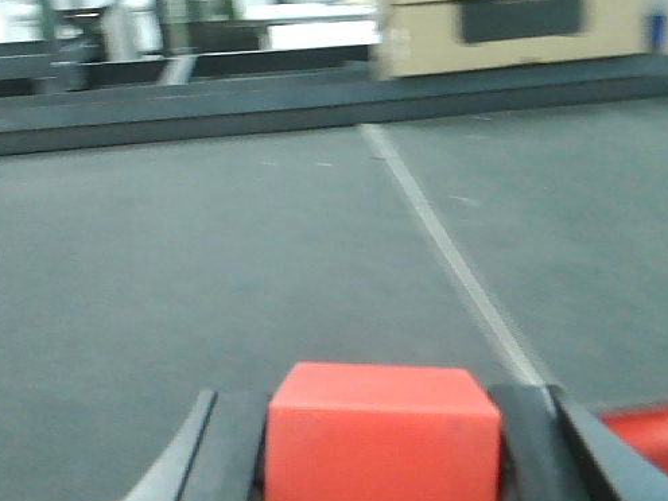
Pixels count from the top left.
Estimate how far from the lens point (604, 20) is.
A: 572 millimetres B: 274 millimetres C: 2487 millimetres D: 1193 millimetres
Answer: D
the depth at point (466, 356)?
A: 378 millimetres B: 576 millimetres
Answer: B
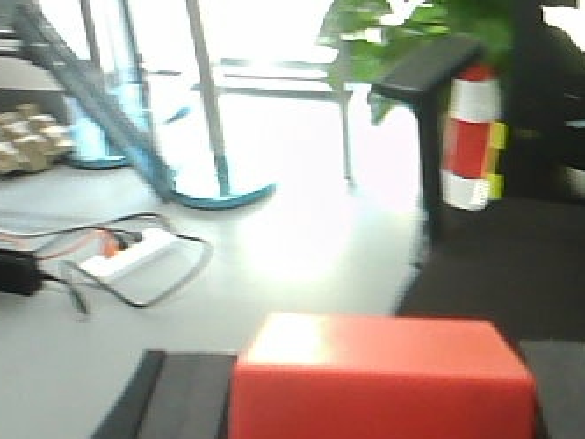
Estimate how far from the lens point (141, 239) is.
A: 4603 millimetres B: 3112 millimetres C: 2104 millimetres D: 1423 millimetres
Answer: C
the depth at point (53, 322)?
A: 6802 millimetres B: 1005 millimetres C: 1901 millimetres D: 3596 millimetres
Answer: C
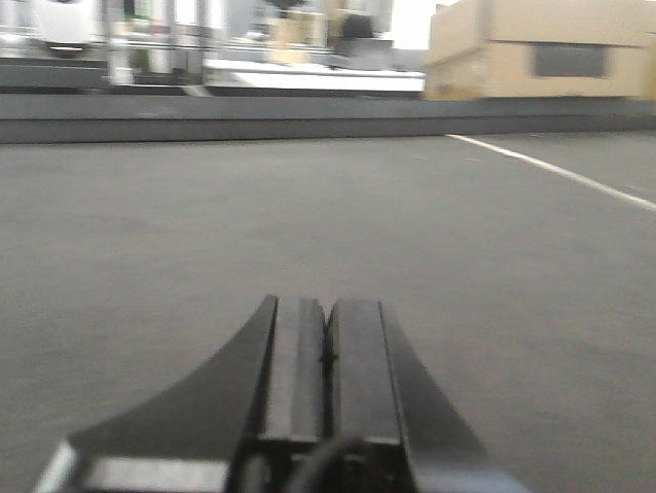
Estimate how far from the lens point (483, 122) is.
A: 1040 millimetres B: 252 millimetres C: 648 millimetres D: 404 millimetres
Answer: A
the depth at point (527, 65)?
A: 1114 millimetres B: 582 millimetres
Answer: A
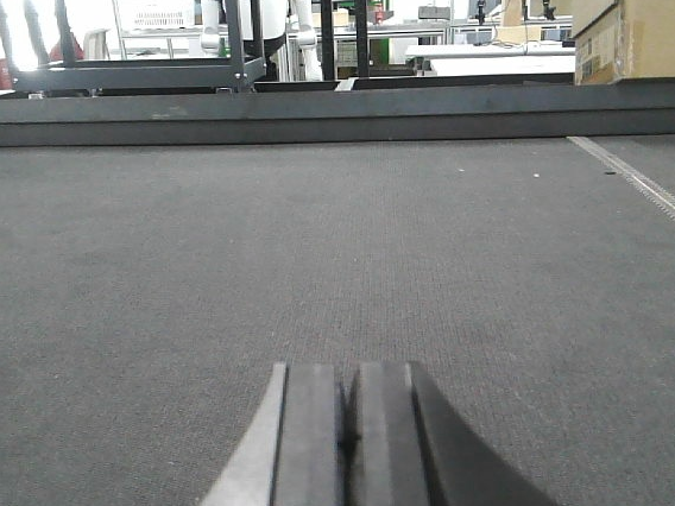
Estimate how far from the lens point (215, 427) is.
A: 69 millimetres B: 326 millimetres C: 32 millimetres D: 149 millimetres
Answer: B
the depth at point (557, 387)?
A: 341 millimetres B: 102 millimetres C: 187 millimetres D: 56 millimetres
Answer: A
